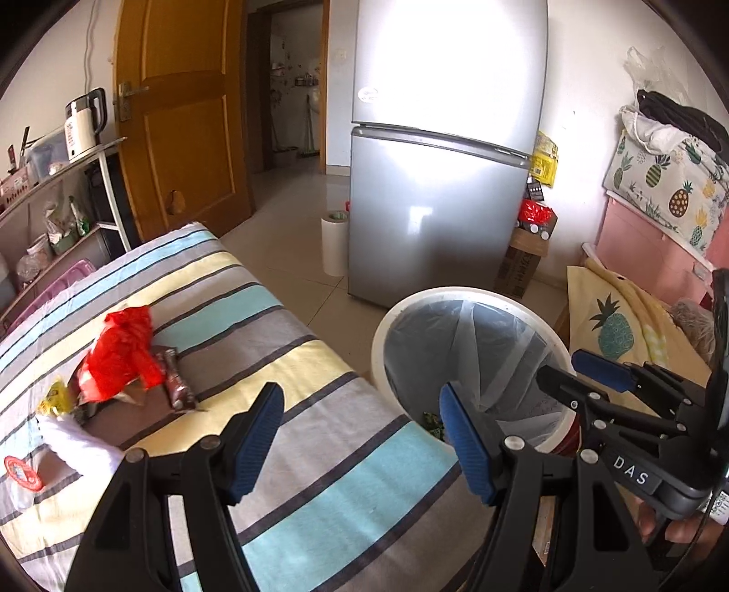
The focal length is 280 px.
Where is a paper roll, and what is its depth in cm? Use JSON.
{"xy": [335, 225], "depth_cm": 100.2}
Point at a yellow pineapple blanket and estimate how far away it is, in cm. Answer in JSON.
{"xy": [598, 303], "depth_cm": 46.1}
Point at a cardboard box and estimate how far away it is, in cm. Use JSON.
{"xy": [527, 247], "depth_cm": 92.0}
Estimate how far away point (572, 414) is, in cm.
21.1
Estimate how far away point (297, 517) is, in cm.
12.5
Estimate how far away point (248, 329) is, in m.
0.234
